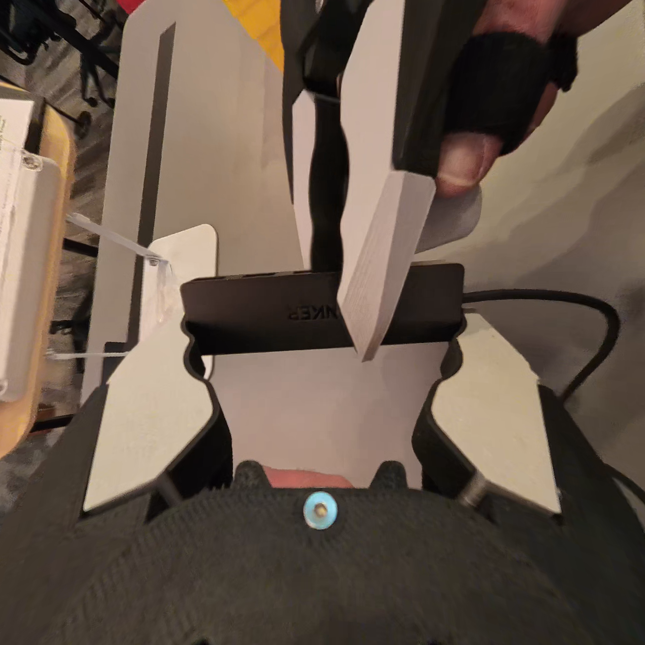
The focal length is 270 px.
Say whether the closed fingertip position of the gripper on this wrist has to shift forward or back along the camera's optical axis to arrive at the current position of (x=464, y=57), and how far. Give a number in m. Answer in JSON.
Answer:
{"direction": "back", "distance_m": 0.070}

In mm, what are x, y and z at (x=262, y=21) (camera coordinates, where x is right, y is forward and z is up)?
(-63, 281, 313)

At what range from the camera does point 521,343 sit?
20.2 cm

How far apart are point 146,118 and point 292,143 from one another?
0.57 metres

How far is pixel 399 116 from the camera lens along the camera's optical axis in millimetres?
64

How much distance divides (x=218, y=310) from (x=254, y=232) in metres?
0.27

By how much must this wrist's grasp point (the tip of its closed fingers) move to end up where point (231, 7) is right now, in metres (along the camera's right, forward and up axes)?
(-0.090, 0.125, 0.302)

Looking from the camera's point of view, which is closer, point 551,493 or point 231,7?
point 551,493

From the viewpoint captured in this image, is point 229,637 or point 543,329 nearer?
point 229,637

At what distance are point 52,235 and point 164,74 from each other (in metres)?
0.44

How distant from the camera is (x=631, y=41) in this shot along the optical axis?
0.19 metres

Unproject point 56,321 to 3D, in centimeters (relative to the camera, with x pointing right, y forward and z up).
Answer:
(-150.8, 153.7, 0.5)

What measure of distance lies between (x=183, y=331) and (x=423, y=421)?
8.8cm

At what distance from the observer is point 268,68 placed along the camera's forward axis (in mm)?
359

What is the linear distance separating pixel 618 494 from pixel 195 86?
621mm

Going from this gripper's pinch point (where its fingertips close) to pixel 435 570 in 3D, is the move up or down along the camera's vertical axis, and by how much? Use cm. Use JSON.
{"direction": "down", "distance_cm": 4.9}

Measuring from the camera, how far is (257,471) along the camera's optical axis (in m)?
0.06

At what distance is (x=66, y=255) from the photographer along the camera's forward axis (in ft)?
7.54

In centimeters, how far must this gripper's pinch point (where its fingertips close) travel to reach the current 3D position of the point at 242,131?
35.8

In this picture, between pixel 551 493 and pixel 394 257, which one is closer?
pixel 551 493

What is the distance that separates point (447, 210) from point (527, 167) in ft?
0.60

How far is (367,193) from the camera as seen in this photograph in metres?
0.08

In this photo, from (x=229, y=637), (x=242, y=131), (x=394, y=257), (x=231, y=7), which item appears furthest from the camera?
(x=242, y=131)

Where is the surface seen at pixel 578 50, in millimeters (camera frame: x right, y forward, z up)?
(193, 204, 205)

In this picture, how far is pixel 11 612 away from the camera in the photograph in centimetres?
4.1

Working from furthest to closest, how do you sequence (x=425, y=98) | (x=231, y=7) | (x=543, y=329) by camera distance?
(x=231, y=7) > (x=543, y=329) > (x=425, y=98)

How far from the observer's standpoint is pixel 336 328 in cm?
10.6
